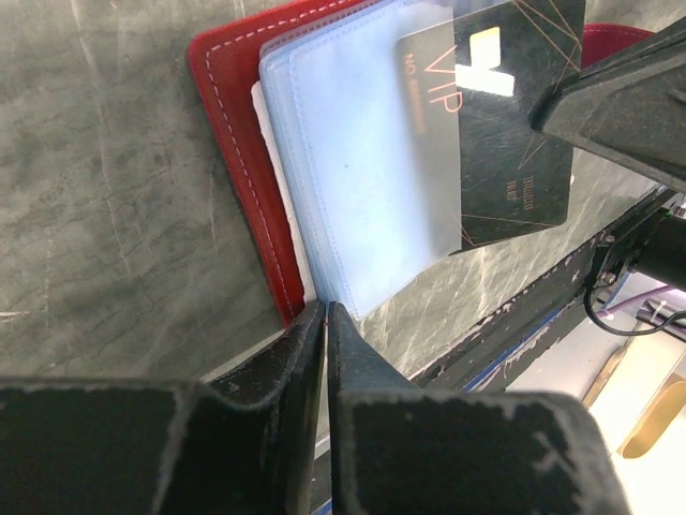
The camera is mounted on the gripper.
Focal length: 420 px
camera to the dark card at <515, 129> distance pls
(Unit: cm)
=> 13.8
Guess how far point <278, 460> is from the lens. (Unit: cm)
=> 6.8
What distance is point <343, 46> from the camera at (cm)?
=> 10.0
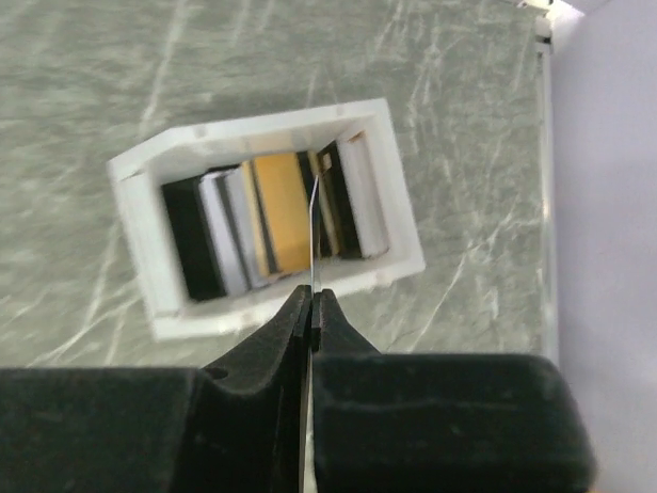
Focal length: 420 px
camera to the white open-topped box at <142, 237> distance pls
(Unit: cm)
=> 26.7
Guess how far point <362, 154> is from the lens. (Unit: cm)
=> 29.9
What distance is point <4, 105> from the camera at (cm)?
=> 27.6
